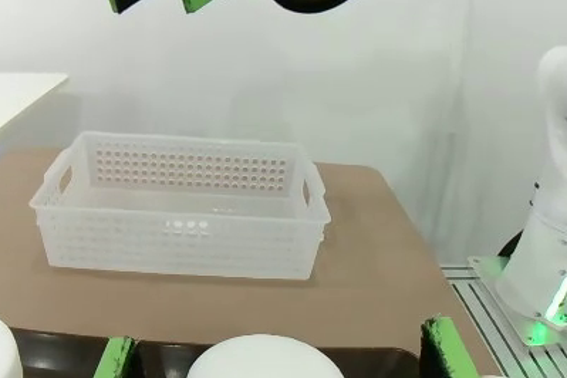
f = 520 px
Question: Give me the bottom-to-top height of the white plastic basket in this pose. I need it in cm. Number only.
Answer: 7.3

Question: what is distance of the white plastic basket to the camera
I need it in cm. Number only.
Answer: 62.9

